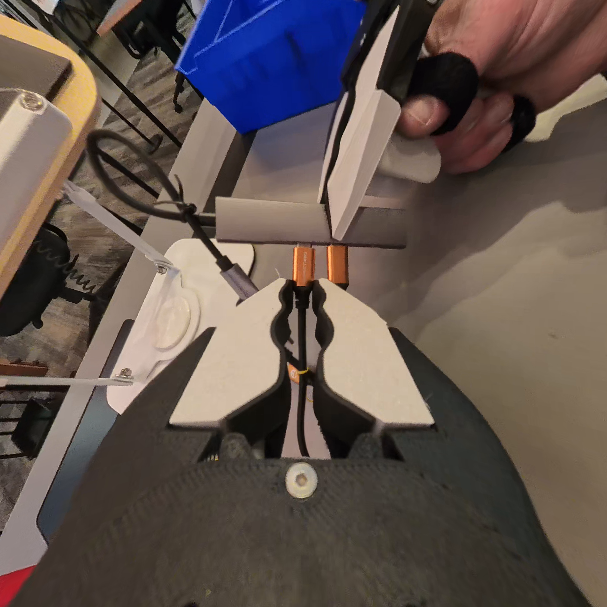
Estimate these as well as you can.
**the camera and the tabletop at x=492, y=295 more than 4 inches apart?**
Yes

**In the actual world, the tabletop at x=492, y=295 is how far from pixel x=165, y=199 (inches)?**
18.3 inches

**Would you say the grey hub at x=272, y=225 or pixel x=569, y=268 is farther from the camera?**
Pixel x=569, y=268

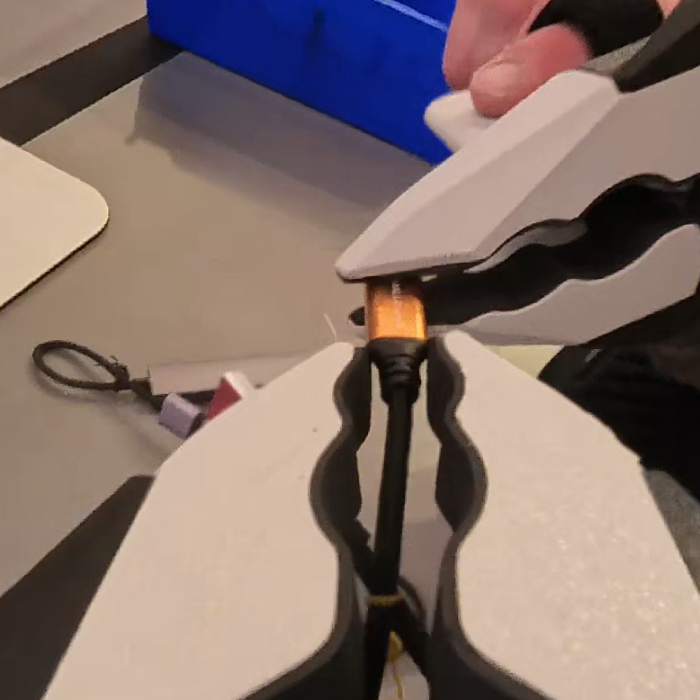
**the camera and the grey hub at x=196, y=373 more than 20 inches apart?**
No

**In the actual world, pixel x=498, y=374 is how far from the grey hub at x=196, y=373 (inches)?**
11.4 inches

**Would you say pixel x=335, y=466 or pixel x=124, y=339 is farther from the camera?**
Pixel x=124, y=339

